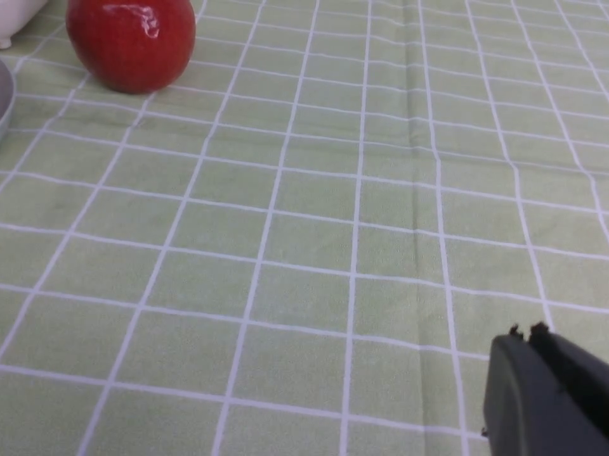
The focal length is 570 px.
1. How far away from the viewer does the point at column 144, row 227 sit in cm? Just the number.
29.7
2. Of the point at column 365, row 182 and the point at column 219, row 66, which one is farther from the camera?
point at column 219, row 66
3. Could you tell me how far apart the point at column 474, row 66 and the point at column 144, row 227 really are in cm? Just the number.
29.4
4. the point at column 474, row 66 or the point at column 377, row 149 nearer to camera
point at column 377, row 149
